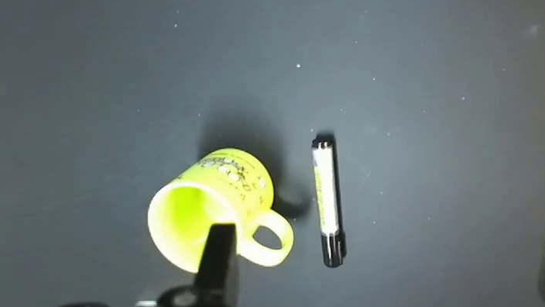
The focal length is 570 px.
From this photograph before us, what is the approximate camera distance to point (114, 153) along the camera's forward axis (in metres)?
0.595

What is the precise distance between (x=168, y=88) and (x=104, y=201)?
6.09 inches

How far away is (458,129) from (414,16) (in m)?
0.102

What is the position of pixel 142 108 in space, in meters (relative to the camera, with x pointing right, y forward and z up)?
(-0.129, 0.568, 0.044)

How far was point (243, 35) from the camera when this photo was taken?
51.3cm

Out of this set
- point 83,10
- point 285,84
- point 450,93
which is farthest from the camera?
point 83,10

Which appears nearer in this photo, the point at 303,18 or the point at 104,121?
the point at 303,18

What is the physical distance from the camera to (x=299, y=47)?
501 mm

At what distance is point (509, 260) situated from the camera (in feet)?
1.657

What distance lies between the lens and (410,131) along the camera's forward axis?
49.6 cm

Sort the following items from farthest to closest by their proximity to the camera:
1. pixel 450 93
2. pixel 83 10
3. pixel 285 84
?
pixel 83 10 → pixel 285 84 → pixel 450 93

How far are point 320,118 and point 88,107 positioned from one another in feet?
0.792

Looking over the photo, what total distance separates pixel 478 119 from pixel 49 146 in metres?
0.436

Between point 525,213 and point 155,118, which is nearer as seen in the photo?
point 525,213

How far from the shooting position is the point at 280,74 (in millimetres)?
514

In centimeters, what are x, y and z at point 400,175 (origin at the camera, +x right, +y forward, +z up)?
(11.6, 51.0, -2.0)

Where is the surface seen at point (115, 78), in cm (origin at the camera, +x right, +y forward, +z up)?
(-15.4, 56.6, 7.3)

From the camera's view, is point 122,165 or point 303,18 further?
point 122,165

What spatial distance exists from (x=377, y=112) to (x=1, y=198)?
1.458 feet

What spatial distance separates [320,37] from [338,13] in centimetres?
2.5

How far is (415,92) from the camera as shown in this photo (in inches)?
19.06

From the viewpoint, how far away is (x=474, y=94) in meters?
0.470

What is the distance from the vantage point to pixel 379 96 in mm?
494
